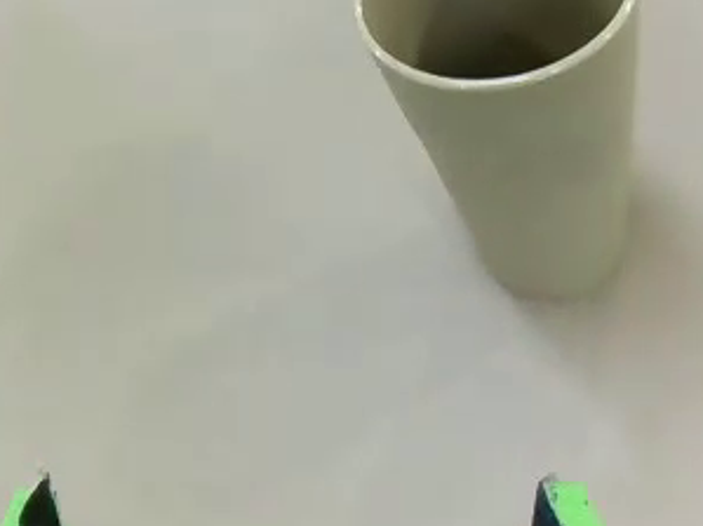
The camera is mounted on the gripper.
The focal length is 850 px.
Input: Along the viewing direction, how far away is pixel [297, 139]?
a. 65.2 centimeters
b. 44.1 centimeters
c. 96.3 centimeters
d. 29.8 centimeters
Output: b
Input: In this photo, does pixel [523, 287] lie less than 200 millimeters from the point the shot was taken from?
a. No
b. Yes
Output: a
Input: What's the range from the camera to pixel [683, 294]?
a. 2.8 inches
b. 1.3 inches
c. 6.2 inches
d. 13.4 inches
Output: d
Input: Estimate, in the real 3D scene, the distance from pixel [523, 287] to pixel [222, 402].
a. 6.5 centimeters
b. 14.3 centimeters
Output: b
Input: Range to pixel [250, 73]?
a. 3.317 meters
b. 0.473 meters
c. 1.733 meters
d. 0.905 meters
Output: b
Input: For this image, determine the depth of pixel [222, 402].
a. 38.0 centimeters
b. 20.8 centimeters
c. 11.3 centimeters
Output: a
